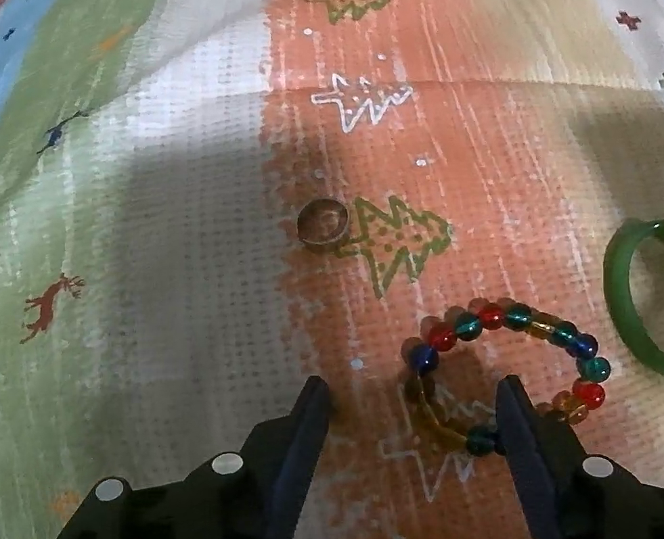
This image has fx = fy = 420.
The camera sees the surface at (499, 358) at a depth of 12.9 cm.
Of the surface at (430, 515) and the surface at (217, 289), nearest the camera position is the surface at (430, 515).
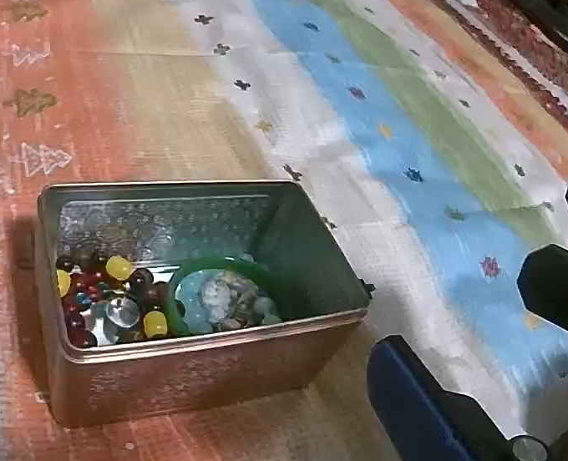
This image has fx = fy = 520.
The camera sees the surface at (567, 109) at a depth of 82.7 cm.
Of the surface at (164, 109) and the surface at (454, 140), nearest the camera position is the surface at (164, 109).
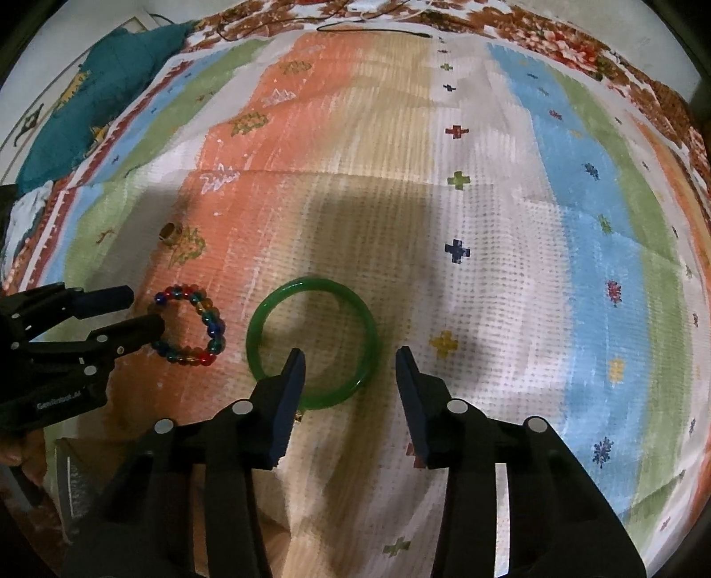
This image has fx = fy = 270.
The camera sees the surface at (395, 88) at a depth of 22.9 cm.
Of the surface at (534, 109) and the surface at (417, 64), nearest the camera position is the surface at (534, 109).
